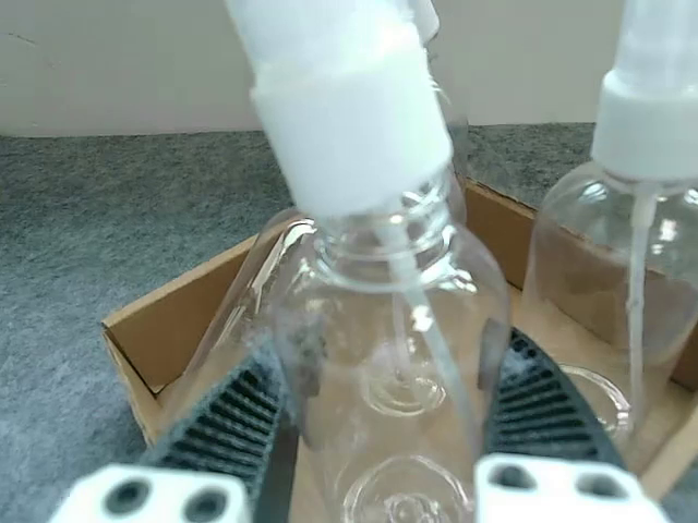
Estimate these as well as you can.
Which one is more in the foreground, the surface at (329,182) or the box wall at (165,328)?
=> the surface at (329,182)
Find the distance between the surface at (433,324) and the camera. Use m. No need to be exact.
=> around 0.08 m
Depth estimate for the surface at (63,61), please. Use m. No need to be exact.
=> around 0.36 m
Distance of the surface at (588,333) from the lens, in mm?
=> around 136 mm
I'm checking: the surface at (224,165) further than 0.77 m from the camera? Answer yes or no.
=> no
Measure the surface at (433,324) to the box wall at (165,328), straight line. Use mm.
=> around 134 mm
